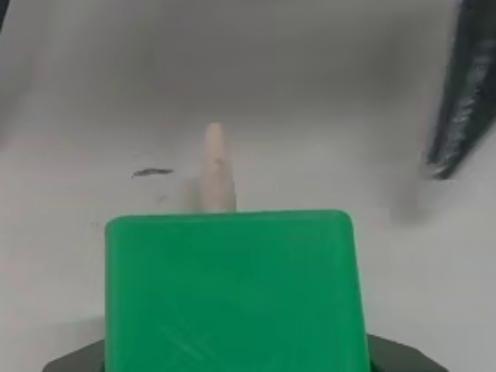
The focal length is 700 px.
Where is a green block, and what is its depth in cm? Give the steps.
Position in the image: (240, 331)
Edges: (104, 362), (367, 345)
Size in pixels = √((367 − 104)² + (362 − 345)²) = 264 px
Actual size ≈ 2.8 cm
Distance = focal length × actual size ÷ size in pixels = 700 × 2.8 ÷ 264 = 7.4 cm
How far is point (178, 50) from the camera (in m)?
0.13
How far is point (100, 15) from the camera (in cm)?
13.4
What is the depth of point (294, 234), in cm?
8.0
